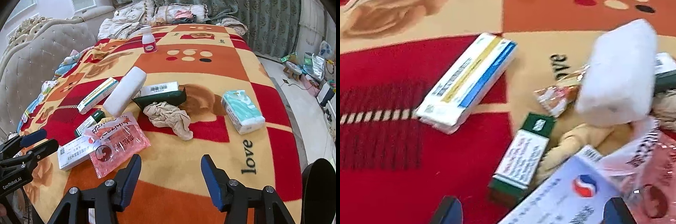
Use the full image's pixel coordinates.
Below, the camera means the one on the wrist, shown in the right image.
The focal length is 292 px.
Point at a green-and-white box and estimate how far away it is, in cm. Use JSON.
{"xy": [522, 161], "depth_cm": 20.0}
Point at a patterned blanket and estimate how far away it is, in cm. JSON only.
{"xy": [357, 128], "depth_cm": 23.4}
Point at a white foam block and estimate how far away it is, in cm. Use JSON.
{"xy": [619, 83], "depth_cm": 20.1}
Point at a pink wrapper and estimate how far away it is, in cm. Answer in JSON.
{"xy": [659, 184], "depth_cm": 18.9}
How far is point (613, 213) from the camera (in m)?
0.108
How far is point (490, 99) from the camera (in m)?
0.265
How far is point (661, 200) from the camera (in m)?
0.183
